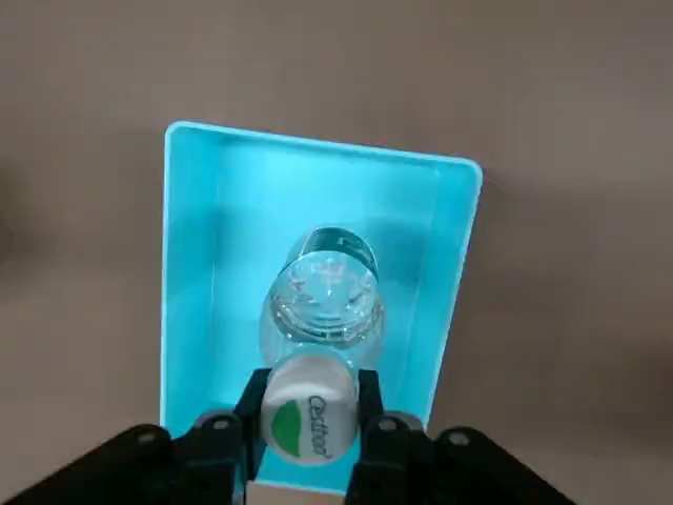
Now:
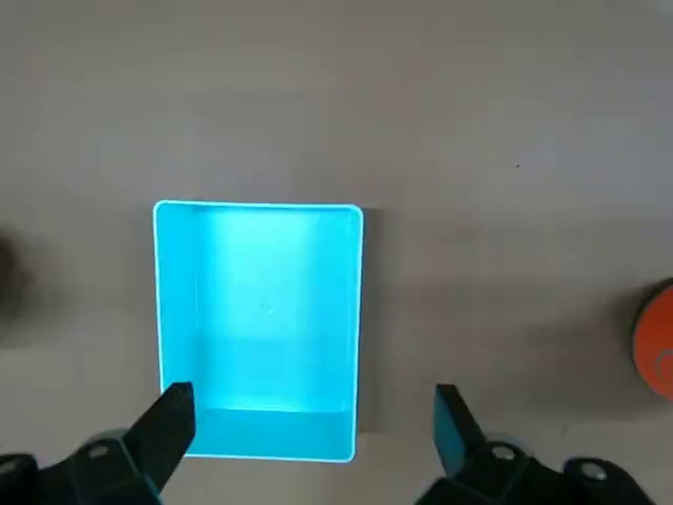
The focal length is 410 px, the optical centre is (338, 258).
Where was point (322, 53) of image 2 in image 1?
out of view
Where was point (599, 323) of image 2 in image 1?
out of view
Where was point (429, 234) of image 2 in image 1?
[540, 210]
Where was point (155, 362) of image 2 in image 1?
[153, 339]
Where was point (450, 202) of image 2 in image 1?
[578, 170]
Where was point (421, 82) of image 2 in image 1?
out of view
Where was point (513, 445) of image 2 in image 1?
on the gripper
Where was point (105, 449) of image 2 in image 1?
on the gripper
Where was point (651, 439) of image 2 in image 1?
out of view
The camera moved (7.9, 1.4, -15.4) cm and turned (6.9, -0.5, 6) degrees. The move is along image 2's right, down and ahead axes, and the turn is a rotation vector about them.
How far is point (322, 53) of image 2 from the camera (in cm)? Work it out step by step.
Match in image 1: out of view, so can't triangulate
Estimated depth: about 53.5 cm
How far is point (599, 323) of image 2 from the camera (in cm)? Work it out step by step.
Match in image 1: out of view, so can't triangulate
Estimated depth: about 58.1 cm
